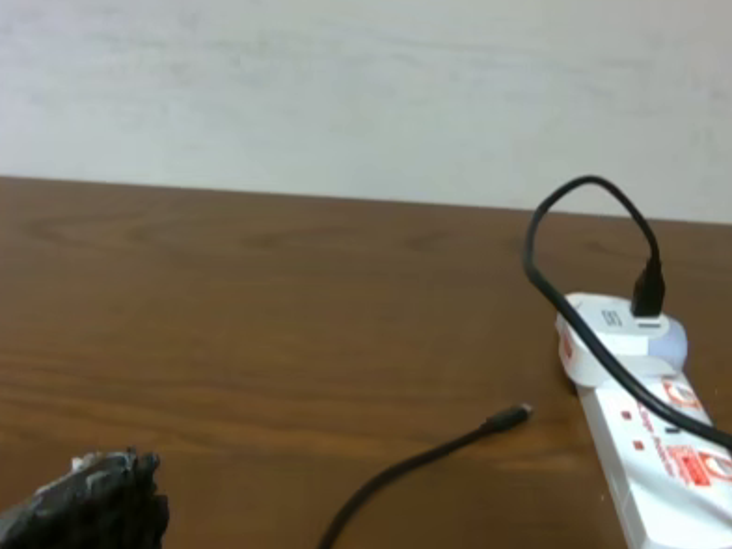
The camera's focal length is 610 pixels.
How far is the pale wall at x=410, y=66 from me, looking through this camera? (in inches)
21.8 in

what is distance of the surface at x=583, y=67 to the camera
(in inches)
21.1 in

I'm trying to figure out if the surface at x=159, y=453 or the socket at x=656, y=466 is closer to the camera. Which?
the socket at x=656, y=466

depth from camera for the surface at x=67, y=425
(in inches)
13.8 in

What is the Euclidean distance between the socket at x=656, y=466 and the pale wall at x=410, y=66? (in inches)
16.1 in

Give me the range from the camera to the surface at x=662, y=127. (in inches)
21.8 in

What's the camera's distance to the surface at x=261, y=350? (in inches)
16.0 in

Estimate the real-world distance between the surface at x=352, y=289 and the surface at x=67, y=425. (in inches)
8.2 in

